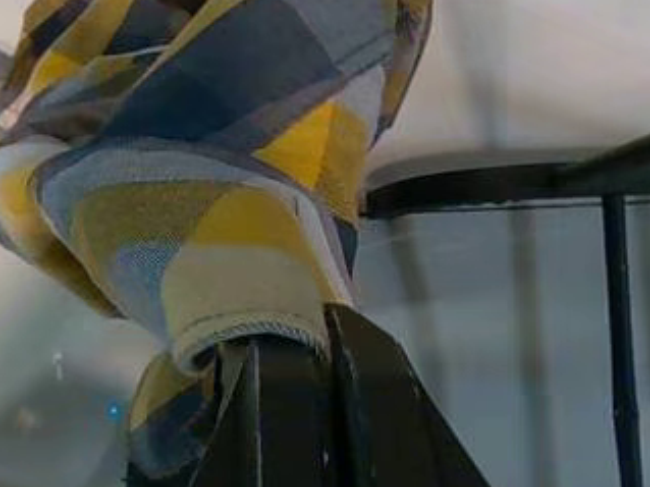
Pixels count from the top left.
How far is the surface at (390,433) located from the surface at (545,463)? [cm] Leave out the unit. 68.0
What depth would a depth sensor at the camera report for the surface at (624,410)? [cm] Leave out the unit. 72.1
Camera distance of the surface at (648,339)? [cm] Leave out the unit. 72.7
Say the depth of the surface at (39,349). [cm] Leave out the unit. 67.2
